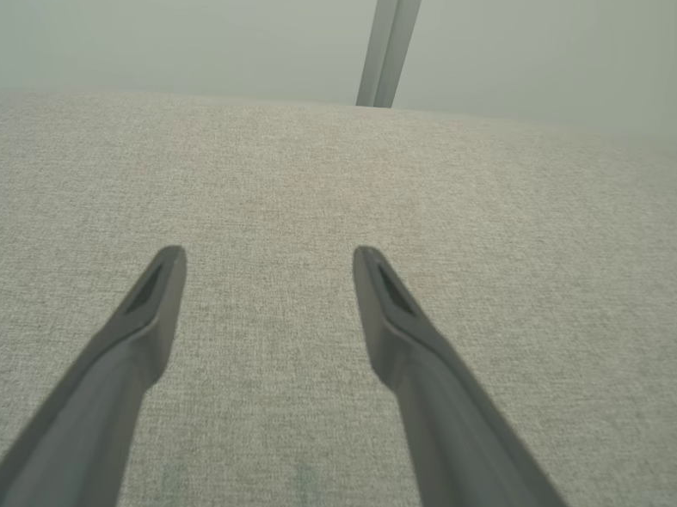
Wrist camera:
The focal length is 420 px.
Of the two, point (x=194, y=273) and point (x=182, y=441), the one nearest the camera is point (x=182, y=441).
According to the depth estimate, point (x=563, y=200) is 33.1 centimeters from the camera.
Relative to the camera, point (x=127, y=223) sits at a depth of 22.9 centimeters.
